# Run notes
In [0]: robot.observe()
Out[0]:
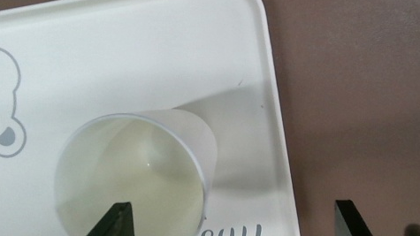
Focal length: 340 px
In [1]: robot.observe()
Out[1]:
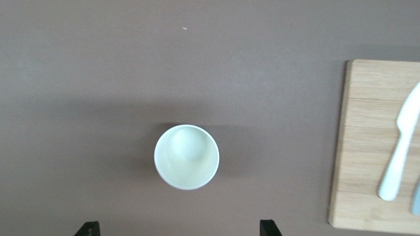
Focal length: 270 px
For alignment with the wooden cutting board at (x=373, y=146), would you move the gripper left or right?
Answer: The wooden cutting board at (x=373, y=146)? right.
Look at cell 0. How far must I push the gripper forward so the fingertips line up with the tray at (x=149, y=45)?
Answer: About 3.4 inches.
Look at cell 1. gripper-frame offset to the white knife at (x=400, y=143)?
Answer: 11.4 inches right, 0.5 inches up and 7.9 inches forward, relative to the hand.
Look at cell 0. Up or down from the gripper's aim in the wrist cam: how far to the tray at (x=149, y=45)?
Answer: The tray at (x=149, y=45) is 3.0 inches up.
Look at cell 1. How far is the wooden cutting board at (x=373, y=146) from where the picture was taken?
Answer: The wooden cutting board at (x=373, y=146) sits about 14.5 inches away.
